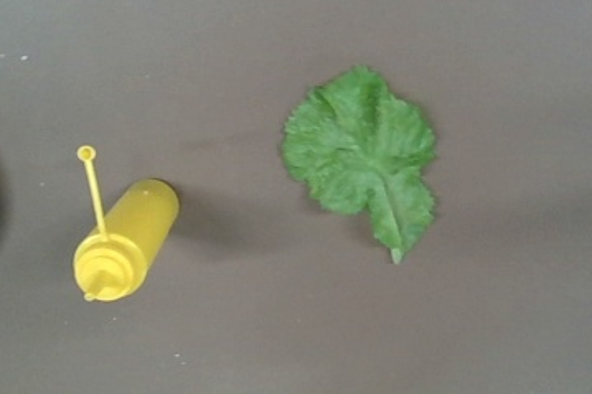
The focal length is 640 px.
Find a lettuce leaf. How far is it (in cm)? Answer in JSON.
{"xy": [360, 144], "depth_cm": 52.7}
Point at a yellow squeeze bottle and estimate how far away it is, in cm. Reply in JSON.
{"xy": [114, 256], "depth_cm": 41.1}
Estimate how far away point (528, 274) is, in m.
0.58
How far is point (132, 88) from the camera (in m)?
0.52
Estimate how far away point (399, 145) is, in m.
0.53
